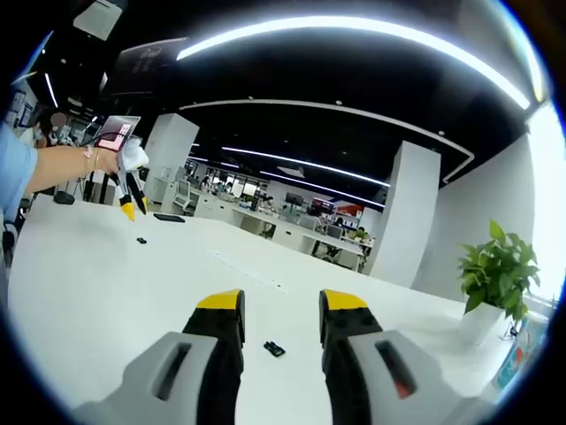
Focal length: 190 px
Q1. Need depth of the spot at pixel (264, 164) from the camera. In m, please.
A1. 4.35 meters

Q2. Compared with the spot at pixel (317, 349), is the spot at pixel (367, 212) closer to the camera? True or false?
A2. False

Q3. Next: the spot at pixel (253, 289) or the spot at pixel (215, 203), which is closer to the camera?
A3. The spot at pixel (253, 289)

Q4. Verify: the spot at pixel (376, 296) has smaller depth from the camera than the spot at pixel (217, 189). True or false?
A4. True

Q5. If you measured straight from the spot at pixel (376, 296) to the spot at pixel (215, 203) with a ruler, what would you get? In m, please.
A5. 2.65 meters

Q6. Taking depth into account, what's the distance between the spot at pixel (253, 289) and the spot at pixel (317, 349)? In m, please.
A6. 0.22 meters

